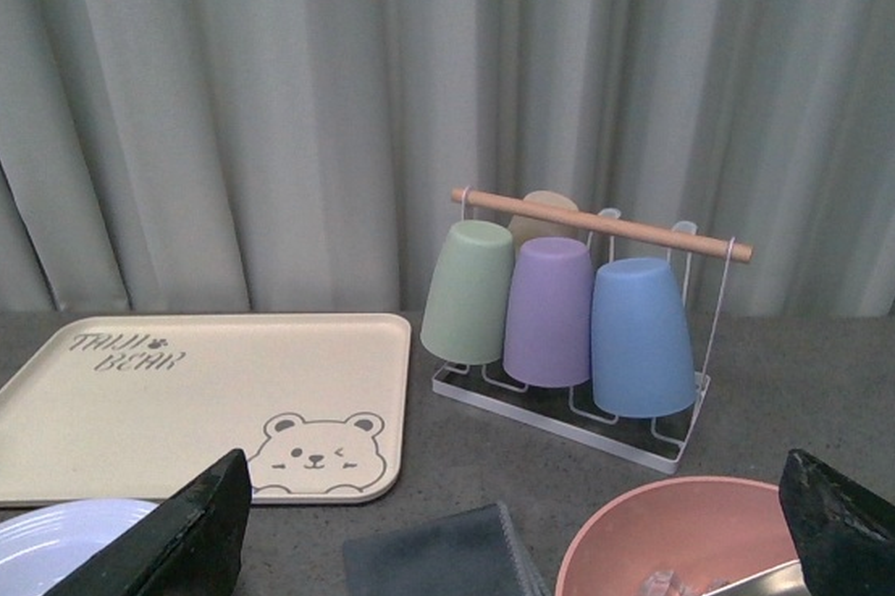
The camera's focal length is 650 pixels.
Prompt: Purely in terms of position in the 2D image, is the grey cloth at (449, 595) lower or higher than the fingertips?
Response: lower

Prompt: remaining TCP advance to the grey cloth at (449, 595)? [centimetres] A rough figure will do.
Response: 20 cm

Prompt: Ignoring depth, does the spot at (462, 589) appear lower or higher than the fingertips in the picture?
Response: lower

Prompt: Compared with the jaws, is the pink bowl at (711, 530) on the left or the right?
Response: right

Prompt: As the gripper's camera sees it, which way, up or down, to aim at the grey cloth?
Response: down

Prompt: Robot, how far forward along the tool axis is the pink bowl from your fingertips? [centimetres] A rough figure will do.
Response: 20 cm

